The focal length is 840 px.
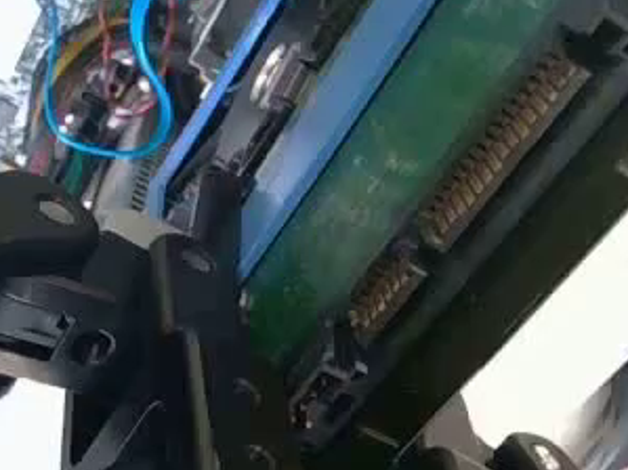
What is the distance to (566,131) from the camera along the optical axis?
0.321 ft

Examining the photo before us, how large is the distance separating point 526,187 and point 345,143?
0.121ft

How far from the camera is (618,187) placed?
0.323ft

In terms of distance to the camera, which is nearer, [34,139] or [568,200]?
[568,200]

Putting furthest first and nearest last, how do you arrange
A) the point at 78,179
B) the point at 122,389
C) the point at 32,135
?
the point at 78,179 → the point at 32,135 → the point at 122,389

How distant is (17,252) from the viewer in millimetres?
97

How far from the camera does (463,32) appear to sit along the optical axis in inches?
4.46

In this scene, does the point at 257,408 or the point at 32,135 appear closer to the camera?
the point at 257,408

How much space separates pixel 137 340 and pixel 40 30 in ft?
1.112

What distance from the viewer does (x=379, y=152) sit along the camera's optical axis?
0.394 ft

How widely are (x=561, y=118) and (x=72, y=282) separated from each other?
0.206ft

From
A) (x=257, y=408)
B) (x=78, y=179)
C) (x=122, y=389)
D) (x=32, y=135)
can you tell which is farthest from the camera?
(x=78, y=179)

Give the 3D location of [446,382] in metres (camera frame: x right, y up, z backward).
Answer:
(0.017, -0.020, -0.111)

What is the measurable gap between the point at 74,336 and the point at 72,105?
1.099ft

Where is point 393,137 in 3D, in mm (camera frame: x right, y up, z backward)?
(11, 14, -118)

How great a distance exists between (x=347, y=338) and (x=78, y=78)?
0.941 ft

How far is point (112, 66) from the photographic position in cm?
38.2

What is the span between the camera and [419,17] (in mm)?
122

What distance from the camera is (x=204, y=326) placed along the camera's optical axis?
0.097m

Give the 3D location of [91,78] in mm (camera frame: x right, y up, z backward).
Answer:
(-109, 77, -404)

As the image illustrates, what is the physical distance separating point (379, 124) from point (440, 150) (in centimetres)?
1.8

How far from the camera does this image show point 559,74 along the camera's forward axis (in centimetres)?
9.8
